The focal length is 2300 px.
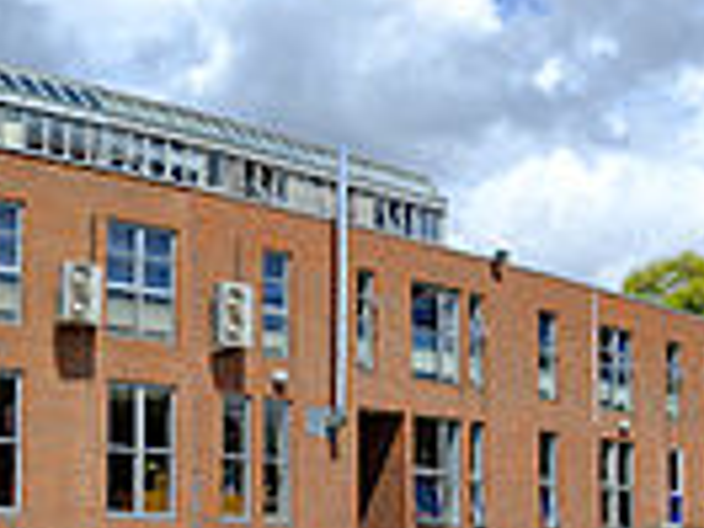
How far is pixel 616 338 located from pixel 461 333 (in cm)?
657

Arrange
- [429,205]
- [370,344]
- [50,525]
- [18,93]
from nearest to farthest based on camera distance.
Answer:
1. [50,525]
2. [370,344]
3. [18,93]
4. [429,205]

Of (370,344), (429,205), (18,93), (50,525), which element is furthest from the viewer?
(429,205)

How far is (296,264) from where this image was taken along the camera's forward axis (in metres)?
33.6

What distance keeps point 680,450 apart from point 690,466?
2.41 feet

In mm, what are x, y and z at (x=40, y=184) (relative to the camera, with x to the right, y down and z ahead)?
(-3822, -989, 29349)

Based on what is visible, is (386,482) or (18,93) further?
(18,93)

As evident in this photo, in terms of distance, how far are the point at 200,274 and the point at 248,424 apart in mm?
2287

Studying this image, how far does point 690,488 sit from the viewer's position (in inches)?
1832

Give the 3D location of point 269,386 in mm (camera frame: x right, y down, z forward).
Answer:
(-1139, 1732, 32902)

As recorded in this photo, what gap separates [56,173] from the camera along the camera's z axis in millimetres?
29566

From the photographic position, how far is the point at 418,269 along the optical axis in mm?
36797

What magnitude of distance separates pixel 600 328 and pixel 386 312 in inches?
317

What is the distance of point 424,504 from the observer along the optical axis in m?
36.6

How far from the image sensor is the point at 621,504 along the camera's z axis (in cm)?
4349

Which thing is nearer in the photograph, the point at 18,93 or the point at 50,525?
the point at 50,525

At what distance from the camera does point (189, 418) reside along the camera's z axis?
31294 mm

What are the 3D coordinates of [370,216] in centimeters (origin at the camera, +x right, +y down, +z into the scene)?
(56, -135, 6537)

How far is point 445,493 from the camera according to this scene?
37225 millimetres

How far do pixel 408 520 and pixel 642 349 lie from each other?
10.0 meters

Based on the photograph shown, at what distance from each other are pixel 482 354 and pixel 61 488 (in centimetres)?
1089

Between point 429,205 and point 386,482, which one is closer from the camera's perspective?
point 386,482

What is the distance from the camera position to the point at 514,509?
3904 cm
